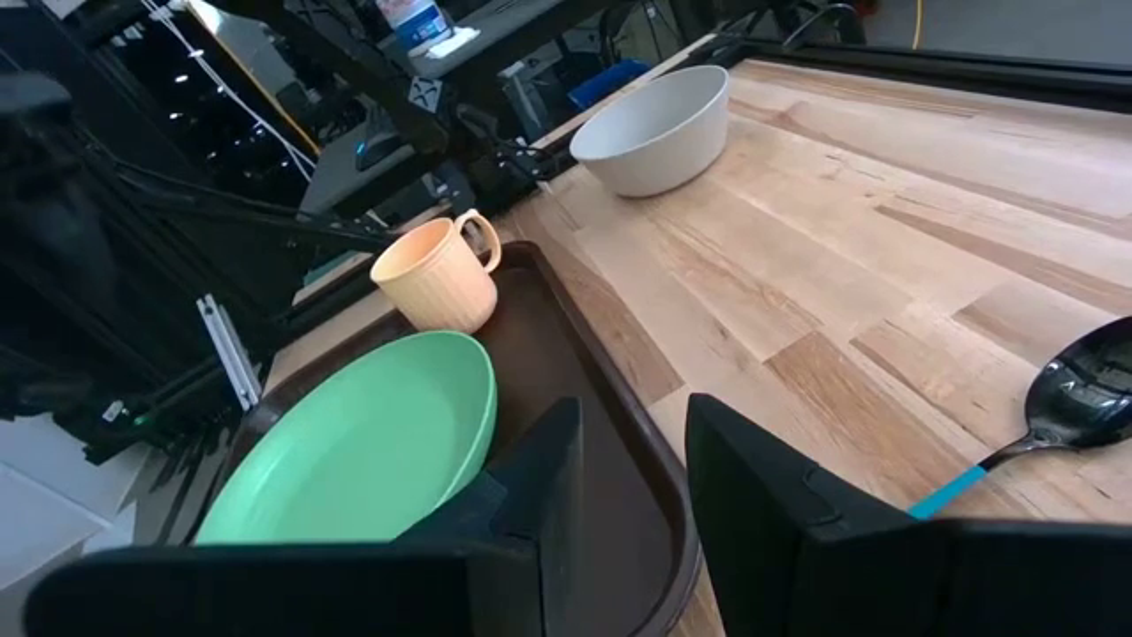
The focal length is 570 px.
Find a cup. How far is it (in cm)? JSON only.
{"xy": [430, 273], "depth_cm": 48.2}
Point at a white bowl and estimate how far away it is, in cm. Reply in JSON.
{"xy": [655, 147], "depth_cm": 51.3}
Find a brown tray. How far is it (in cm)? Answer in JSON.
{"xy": [639, 568], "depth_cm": 28.2}
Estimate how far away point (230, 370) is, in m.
0.683
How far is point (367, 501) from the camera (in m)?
0.418
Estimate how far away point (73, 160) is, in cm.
59.1
